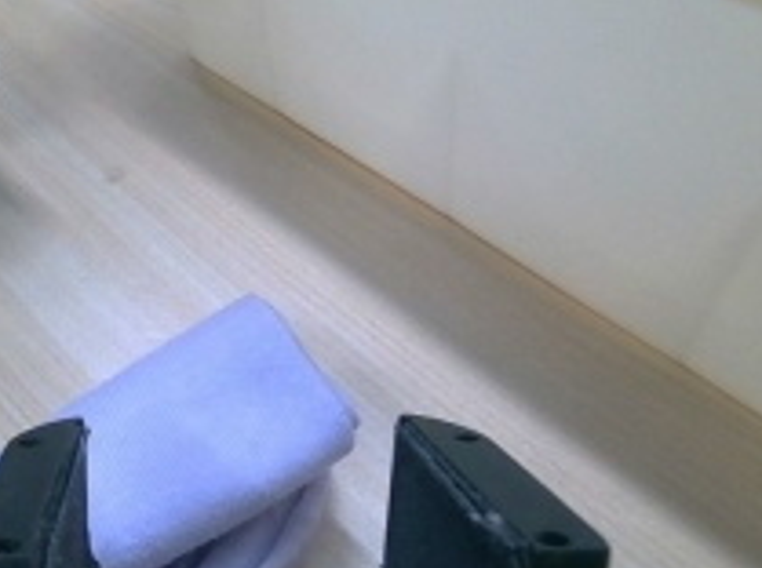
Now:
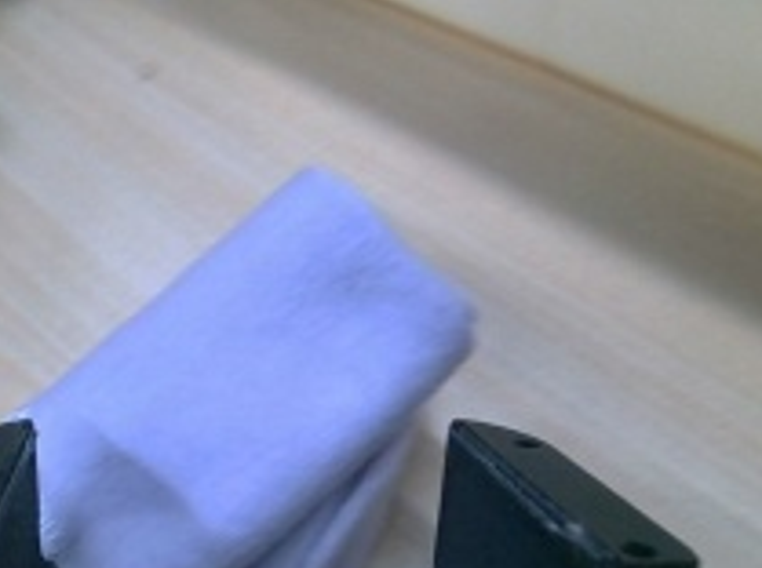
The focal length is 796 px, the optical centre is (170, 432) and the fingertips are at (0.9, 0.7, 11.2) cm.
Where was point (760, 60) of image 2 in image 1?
[599, 248]
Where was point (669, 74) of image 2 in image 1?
[538, 244]
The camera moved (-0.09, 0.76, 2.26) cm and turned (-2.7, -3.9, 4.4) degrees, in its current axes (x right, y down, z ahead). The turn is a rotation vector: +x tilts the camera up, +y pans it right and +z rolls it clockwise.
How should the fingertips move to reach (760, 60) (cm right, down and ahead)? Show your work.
In image 1: (599, 248)
Lens distortion: small
Corrected for the turn = (599, 248) rotated by (2.7, 3.9, -4.4) degrees = (660, 163)
Disparity in y = 163 − 60 = 103 px
Pixels from centre = 163 − 432 = -269 px
Depth = (focal length × move down − pixels from centre × move ahead) / disparity = (796 × 0.76 − (-269) × 2.26) / 103 = (604.96 − (-607.94)) / 103 = 1212.9 / 103 = 11.8 cm
Right of the camera = (x − centre x) × depth / focal length = (760 − 170) × 11.8 / 796 = 8.7 cm
Down from the camera = (y − centre y) × depth / focal length = (60 − 432) × 11.8 / 796 = -5.5 cm
Offset = (right, down, depth) − fingertips = (8.7, -5.5, 11.8) − (0.9, 0.7, 11.2) = (7.8, -6.2, 0.6) cm
Would closing now pinch that exact spot? no
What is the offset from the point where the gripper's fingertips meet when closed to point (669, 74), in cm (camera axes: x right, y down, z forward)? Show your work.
In image 1: (538, 244)
Lens distortion: small
Corrected for the turn = (538, 244) rotated by (2.7, 3.9, -4.4) degrees = (594, 165)
Disparity in y = 165 − 74 = 91 px
Pixels from centre = 165 − 432 = -267 px
Depth = (focal length × move down − pixels from centre × move ahead) / disparity = (796 × 0.76 − (-267) × 2.26) / 91 = (604.96 − (-603.42)) / 91 = 1208.38 / 91 = 13.3 cm
Right of the camera = (x − centre x) × depth / focal length = (669 − 170) × 13.3 / 796 = 8.3 cm
Down from the camera = (y − centre y) × depth / focal length = (74 − 432) × 13.3 / 796 = -6.0 cm
Offset = (right, down, depth) − fingertips = (8.3, -6.0, 13.3) − (0.9, 0.7, 11.2) = (7.4, -6.7, 2.1) cm
Would closing now pinch that exact spot? no
